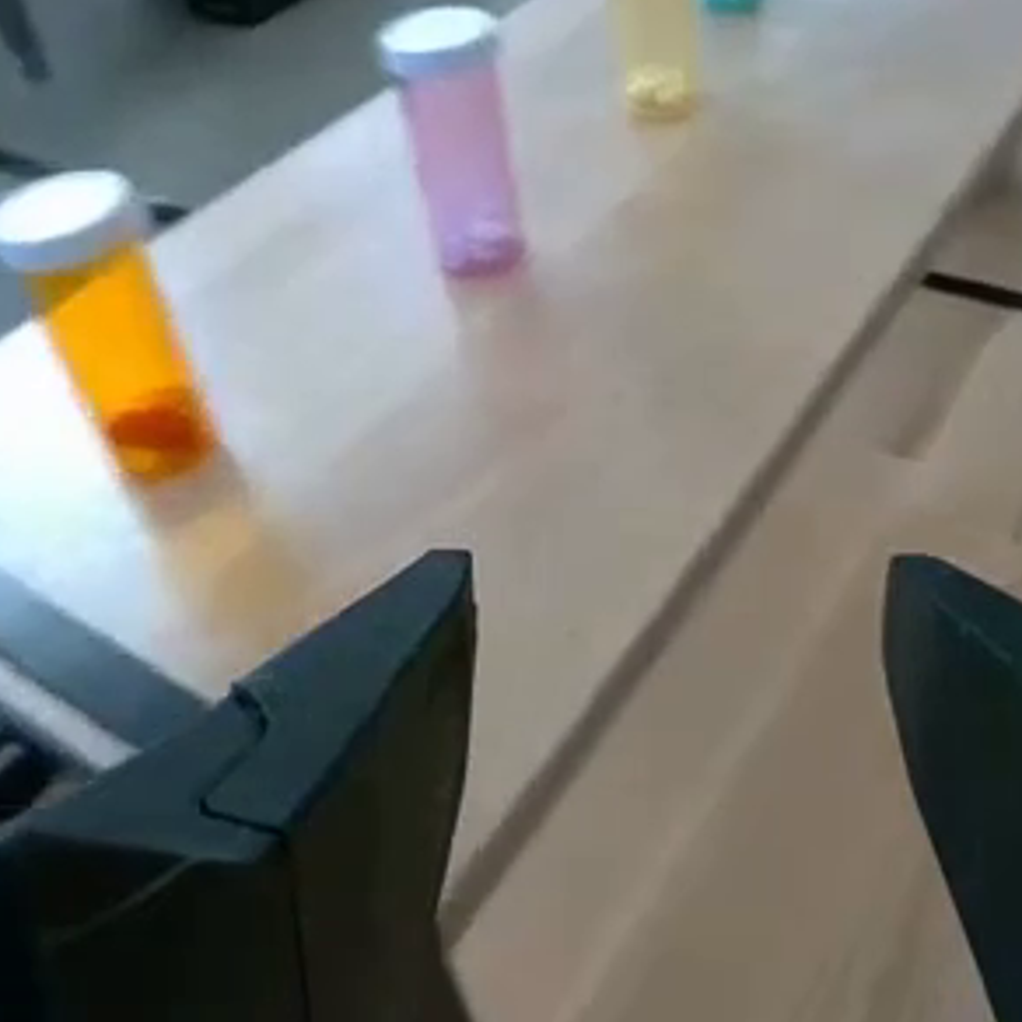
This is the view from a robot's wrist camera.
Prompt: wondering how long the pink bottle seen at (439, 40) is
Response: 2.5 inches.

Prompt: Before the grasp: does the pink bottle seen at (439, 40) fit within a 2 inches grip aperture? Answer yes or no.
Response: Yes.

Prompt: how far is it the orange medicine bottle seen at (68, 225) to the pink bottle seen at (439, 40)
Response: 3.6 inches.

